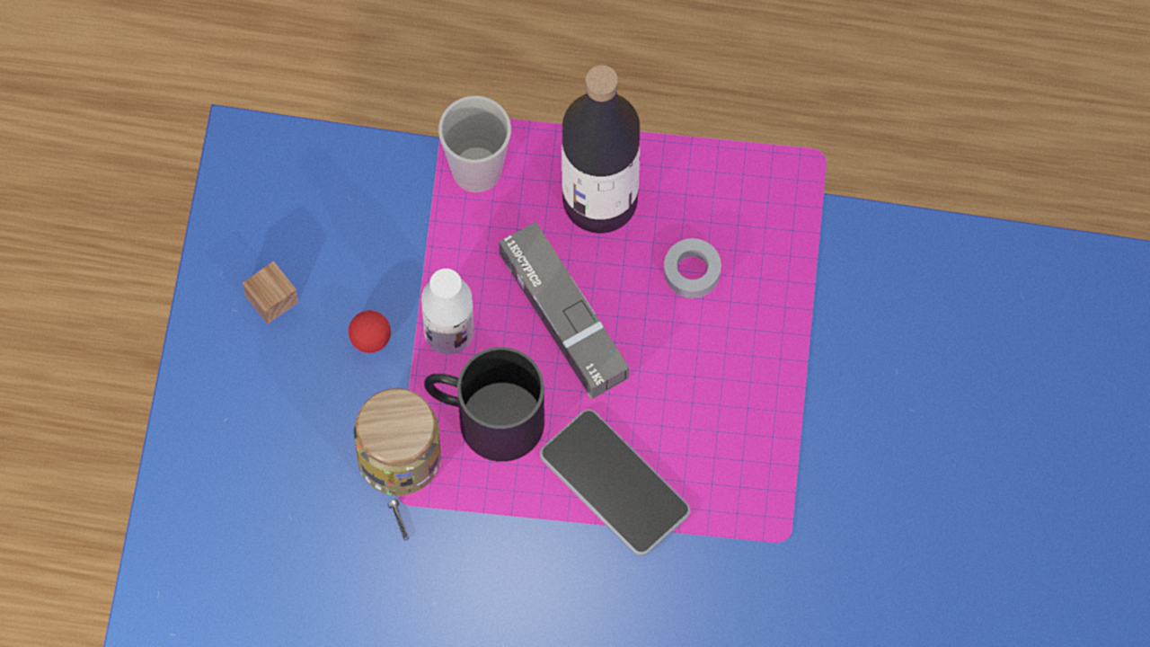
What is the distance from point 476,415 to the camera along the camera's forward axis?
473.0 centimetres

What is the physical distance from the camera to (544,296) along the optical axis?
4.741m

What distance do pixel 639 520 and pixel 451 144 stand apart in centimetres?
42.8

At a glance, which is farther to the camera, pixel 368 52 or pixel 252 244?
pixel 368 52

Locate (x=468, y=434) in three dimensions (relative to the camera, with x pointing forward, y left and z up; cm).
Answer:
(468.6, 10.4, -10.8)

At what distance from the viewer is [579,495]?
4.698m

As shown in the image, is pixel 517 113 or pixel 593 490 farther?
pixel 517 113

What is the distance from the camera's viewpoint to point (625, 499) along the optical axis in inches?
184.88

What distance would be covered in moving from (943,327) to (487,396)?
0.460 metres

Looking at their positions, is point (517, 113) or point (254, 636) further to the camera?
point (517, 113)

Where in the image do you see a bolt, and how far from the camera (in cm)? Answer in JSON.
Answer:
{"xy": [398, 518], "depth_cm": 469.2}

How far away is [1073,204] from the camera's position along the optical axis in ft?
18.160

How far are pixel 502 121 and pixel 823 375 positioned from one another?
0.405m

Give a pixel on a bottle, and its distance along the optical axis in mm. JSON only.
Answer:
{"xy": [600, 155], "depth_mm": 4621}

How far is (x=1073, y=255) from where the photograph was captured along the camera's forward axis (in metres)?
4.796

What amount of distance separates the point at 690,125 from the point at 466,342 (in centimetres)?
89.2

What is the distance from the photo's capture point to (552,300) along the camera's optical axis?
473.9cm

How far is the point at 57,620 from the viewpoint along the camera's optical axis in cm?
536.1

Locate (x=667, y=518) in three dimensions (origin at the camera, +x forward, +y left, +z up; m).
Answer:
(4.689, -0.090, -0.190)
